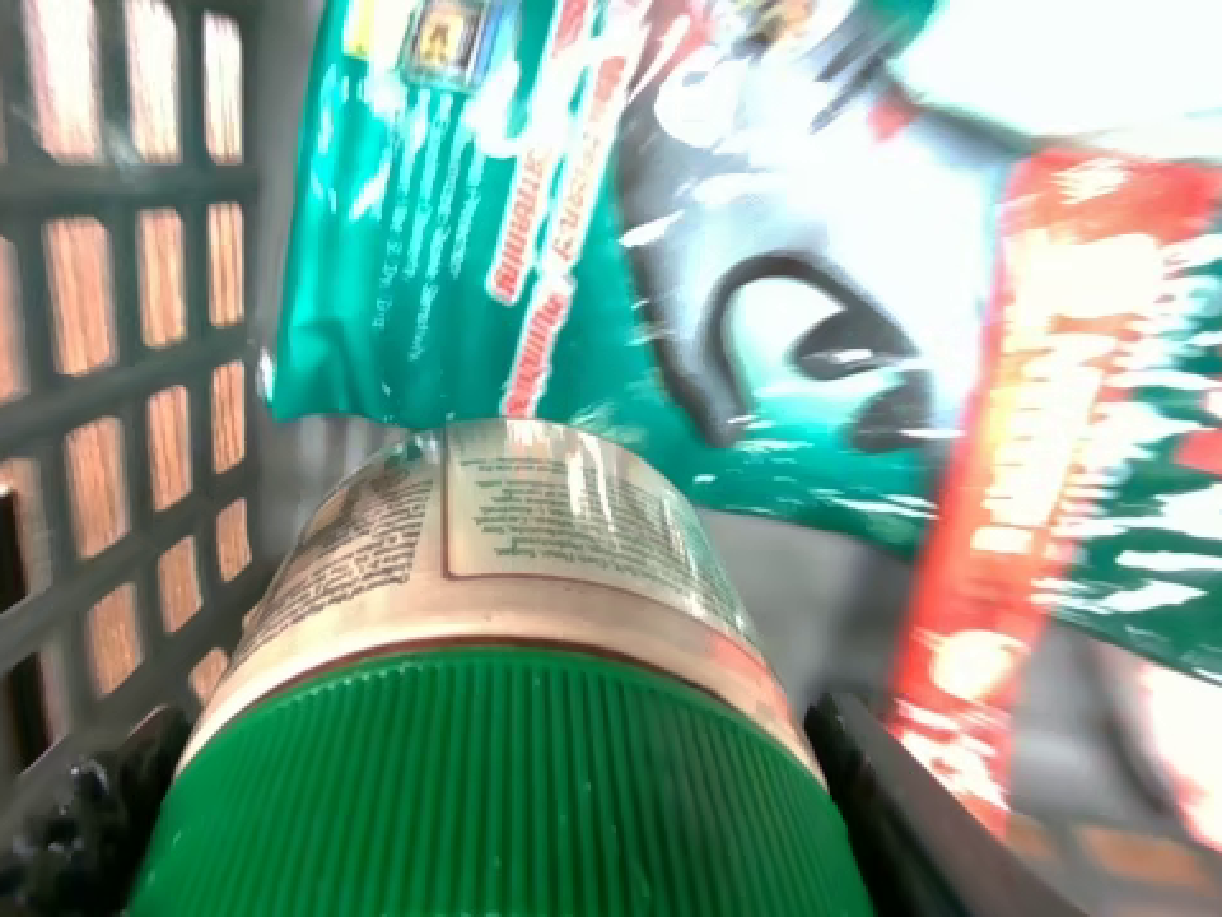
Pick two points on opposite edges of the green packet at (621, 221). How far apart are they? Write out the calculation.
Physical size ≈ 14.4 cm
Endpoints: (301, 153), (985, 300)
Size in the image = √((985 − 301)² + (300 − 153)²) = 700 px
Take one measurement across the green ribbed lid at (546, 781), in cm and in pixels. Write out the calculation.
Physical size ≈ 5.6 cm
Endpoints: (176, 781), (813, 781)
Size in the image = 813 − 176 = 637 px
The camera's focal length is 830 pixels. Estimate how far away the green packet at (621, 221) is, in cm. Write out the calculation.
Distance from the camera = focal length × physical size / size in the image = 830 × 14.4 / 700 = 17.1 cm
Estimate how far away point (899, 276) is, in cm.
16.8
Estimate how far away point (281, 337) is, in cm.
18.5
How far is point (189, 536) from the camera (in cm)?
18.2
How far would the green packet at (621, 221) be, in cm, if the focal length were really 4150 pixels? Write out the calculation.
Distance from the camera = focal length × physical size / size in the image = 4150 × 14.4 / 700 = 85.4 cm
